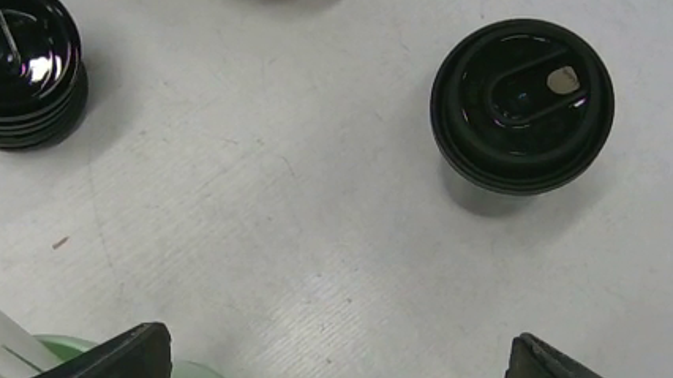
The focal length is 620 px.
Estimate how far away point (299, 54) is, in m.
0.42
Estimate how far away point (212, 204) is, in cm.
40.5
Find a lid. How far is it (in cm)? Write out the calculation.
Location: (523, 90)
Opposite edges: (432, 106), (613, 106)
Apparent size = 613 − 432 = 181 px
True size ≈ 8.7 cm
Distance from the camera = focal length × true size / apparent size = 620 × 8.7 / 181 = 29.8 cm
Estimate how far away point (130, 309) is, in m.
0.39
